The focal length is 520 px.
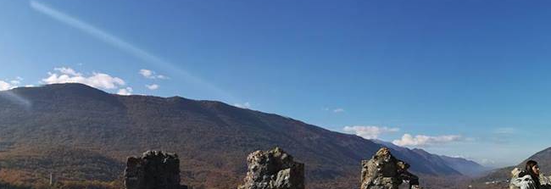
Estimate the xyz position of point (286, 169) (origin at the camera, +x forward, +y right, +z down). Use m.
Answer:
(10.38, 0.19, 1.49)

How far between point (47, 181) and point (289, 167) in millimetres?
44979

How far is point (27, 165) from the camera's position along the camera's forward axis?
59.2 metres

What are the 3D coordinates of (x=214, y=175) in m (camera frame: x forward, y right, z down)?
(71.86, -8.66, 11.44)

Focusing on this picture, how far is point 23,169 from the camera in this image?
57.5 m

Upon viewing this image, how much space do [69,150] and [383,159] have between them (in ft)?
222

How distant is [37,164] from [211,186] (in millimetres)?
21883

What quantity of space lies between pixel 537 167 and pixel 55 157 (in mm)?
65363

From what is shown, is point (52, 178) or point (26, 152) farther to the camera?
point (26, 152)

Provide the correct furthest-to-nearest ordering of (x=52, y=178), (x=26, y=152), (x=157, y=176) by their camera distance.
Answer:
(x=26, y=152), (x=52, y=178), (x=157, y=176)

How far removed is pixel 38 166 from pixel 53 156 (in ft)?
19.5

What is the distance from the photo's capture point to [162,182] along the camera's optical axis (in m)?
9.87

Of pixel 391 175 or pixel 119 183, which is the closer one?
pixel 391 175

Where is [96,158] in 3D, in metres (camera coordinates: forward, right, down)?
(69.20, -25.04, 8.89)

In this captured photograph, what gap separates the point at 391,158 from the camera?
36.1 ft

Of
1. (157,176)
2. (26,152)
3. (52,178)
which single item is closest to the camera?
(157,176)

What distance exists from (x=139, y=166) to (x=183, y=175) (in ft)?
201

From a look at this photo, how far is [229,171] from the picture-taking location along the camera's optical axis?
3034 inches

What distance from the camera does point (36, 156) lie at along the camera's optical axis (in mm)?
63235

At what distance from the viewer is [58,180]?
1942 inches

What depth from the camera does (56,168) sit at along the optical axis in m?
59.9

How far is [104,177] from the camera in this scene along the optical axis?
6017 cm
